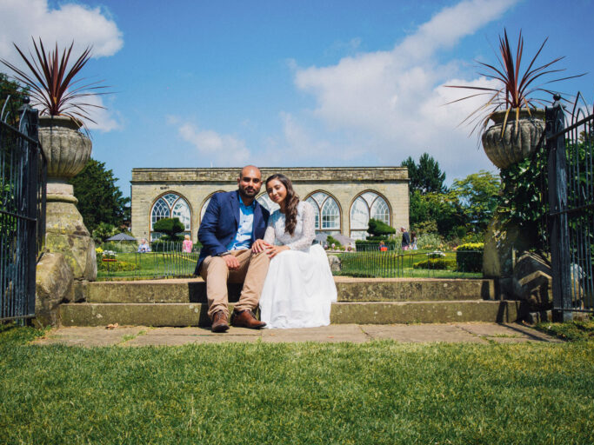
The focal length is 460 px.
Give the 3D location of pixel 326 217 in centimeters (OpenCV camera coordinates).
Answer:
(190, -31, 2987)

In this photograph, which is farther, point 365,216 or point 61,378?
point 365,216

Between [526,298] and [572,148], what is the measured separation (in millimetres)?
1466

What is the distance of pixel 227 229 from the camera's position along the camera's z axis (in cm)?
474

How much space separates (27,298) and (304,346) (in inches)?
101

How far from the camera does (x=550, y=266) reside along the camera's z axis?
14.8ft

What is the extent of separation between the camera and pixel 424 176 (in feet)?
204

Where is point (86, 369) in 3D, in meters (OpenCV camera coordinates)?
(-1.17, 0.82, 2.53)

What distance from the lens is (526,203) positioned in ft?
15.7

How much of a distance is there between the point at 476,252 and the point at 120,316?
14.8 feet

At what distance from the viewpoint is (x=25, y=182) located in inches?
164

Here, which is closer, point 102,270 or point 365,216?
point 102,270

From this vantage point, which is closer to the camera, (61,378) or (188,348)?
(61,378)

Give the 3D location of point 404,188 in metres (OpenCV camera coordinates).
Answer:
(6.91, -2.20, 29.84)

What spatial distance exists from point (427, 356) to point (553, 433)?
1.14m

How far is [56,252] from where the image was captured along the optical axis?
4665 millimetres

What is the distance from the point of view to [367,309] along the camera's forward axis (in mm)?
4484

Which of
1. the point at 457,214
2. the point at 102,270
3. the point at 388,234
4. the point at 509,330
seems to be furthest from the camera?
the point at 457,214

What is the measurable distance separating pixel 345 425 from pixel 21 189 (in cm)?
362

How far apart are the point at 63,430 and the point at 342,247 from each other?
871 inches

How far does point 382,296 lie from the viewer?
4923 millimetres

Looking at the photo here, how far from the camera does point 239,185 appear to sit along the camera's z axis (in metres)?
4.85

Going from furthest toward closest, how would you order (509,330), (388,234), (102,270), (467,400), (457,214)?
1. (457,214)
2. (388,234)
3. (102,270)
4. (509,330)
5. (467,400)
